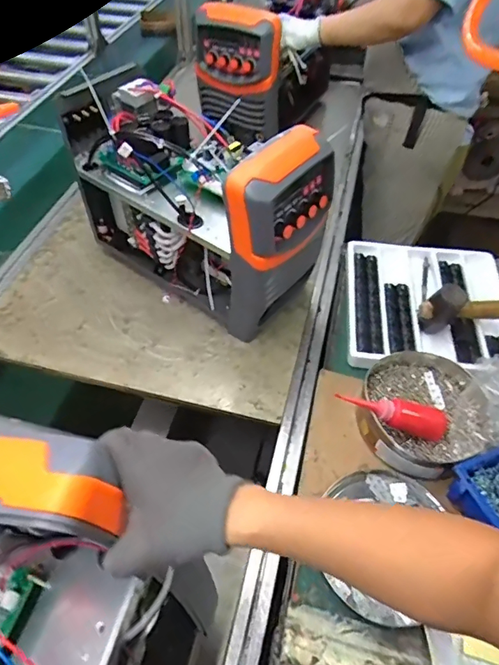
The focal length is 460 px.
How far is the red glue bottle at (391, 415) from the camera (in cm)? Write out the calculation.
Endpoints: (335, 396), (448, 429)
Real size ≈ 17.5 cm
Size in the image = sqrt((448 - 335)^2 + (429 - 396)^2) = 118 px
Distance from the camera = focal length * real size / size in the image = 460 * 17.5 / 118 = 68.2 cm
